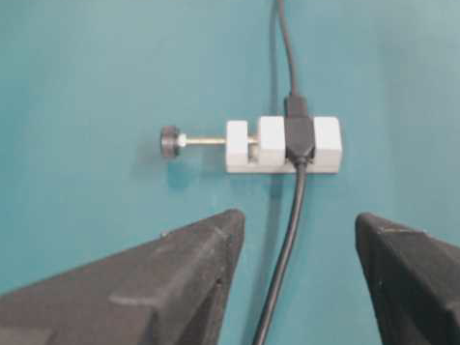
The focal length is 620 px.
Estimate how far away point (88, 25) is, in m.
0.42
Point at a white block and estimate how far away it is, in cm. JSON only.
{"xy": [271, 131], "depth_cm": 33.2}
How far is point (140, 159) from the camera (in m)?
0.35
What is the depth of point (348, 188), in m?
0.34
